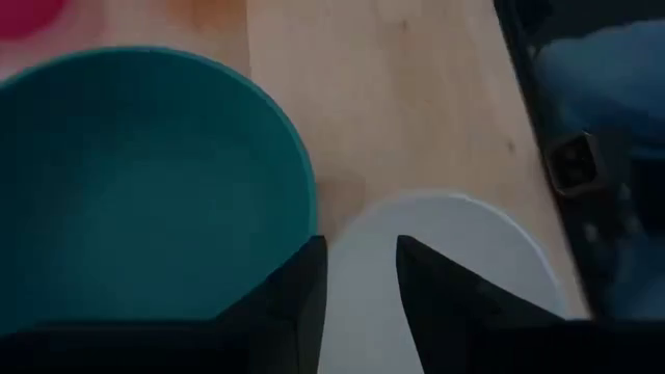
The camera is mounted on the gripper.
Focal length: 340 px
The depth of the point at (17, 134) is 6.1 in.
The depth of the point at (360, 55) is 12.6 in.
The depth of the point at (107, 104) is 6.8 in.
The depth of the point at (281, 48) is 12.5 in.
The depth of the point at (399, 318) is 9.8 in.
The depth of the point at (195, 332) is 1.4 in.
